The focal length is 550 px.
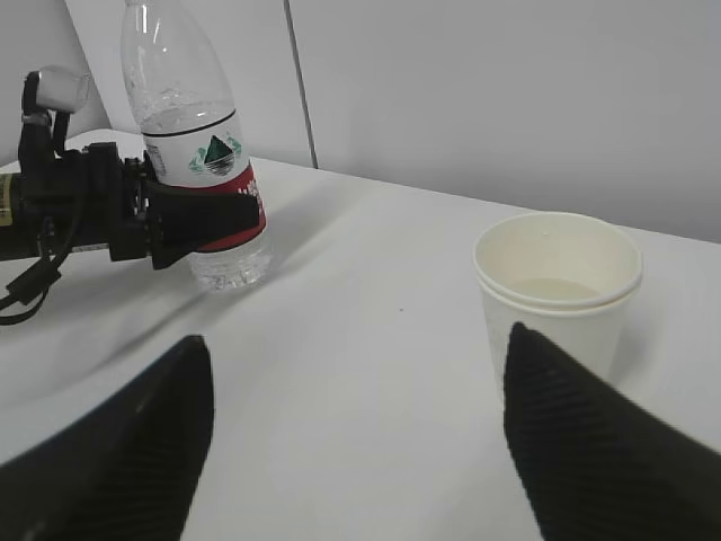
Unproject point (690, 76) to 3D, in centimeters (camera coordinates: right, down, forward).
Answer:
(22.4, -11.9, 38.1)

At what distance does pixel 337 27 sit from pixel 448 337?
0.32 metres

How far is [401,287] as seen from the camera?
0.40 meters

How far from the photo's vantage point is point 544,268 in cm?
29.9

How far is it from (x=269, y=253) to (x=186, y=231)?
0.09m

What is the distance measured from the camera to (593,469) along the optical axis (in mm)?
81

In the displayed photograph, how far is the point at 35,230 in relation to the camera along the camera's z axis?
35.7 centimetres

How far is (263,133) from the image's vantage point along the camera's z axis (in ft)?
2.09

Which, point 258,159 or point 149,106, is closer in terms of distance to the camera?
point 149,106

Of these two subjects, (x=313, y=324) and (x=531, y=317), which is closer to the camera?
(x=531, y=317)

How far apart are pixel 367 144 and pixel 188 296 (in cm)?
23.4

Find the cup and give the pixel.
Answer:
(557,299)

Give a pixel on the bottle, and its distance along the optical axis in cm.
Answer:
(197, 148), 37.1 cm

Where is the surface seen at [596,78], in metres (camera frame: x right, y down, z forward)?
(0.173, -0.127, 0.412)

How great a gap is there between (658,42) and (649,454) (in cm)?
39.1

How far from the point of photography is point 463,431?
28.5 centimetres

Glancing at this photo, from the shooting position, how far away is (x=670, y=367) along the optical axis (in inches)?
11.75

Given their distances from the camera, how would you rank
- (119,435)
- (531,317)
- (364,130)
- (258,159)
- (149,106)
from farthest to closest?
(258,159) → (364,130) → (149,106) → (531,317) → (119,435)

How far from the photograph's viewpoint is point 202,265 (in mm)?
423
